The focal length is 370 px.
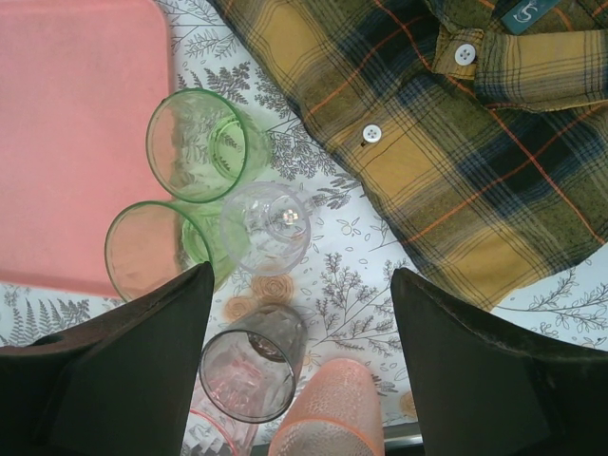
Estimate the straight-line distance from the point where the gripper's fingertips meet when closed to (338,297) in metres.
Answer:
0.177

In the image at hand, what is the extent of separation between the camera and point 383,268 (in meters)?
0.305

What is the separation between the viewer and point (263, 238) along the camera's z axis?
0.302 metres

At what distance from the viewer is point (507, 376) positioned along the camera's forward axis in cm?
6.5

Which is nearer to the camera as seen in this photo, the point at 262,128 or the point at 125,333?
the point at 125,333

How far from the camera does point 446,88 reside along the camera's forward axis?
9.43 inches

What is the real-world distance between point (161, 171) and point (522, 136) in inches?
9.34

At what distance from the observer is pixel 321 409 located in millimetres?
243

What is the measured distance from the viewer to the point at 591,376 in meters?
0.047

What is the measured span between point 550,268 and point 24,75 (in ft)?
1.556

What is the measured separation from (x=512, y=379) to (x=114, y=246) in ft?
0.847

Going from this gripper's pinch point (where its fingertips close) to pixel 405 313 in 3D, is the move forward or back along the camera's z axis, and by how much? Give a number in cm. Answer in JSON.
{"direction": "back", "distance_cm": 1.9}

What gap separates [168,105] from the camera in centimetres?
24.3

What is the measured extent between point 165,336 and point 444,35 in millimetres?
234

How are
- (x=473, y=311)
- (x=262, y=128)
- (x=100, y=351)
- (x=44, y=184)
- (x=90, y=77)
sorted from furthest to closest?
(x=44, y=184), (x=90, y=77), (x=262, y=128), (x=473, y=311), (x=100, y=351)

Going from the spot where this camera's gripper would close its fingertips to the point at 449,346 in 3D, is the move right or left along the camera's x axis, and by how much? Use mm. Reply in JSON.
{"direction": "right", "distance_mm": 37}

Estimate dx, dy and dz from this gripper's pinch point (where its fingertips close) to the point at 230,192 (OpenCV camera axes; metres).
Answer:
(-0.047, -0.041, 0.094)

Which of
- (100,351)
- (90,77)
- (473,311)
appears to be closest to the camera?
(100,351)

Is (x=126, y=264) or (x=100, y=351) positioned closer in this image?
(x=100, y=351)

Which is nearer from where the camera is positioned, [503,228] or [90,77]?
[503,228]

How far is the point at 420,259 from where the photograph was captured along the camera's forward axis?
0.275 metres

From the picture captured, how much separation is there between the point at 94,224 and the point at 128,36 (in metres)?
0.175

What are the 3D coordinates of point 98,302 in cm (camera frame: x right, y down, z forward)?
(-21.4, 7.8, 38.2)

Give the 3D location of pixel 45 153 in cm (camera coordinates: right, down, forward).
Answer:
(-25.4, -7.1, 36.0)

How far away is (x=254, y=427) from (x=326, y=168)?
21.6cm

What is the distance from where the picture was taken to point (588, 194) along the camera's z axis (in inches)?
9.30

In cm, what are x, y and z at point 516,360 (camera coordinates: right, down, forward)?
(3.5, 2.2, 6.2)
